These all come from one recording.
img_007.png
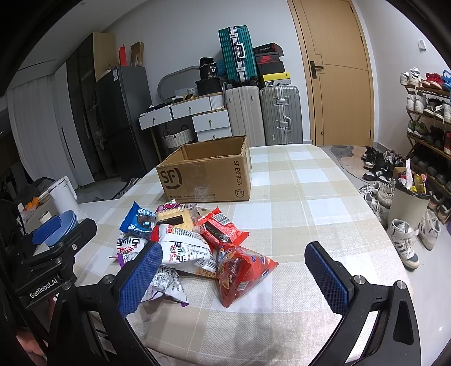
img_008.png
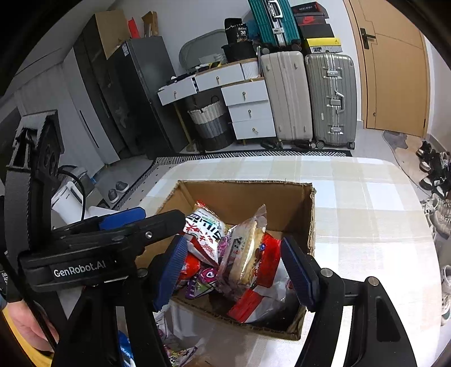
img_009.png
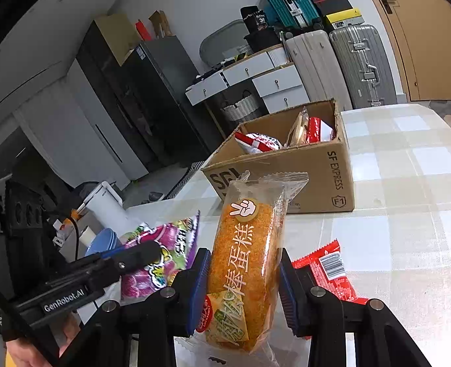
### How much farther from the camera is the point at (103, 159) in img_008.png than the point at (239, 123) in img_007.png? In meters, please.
1.13 metres

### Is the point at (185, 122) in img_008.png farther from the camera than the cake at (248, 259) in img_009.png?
Yes

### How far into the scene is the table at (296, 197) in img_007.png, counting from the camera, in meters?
~0.36 metres

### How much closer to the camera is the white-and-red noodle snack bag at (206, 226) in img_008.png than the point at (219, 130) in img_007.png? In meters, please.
1.41 metres

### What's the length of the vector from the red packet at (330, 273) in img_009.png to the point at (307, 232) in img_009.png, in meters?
~0.08 metres

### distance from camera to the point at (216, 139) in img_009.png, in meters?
~2.16 metres

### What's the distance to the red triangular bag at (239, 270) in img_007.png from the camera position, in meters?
~0.17 metres

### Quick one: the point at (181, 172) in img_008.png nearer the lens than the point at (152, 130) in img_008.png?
Yes

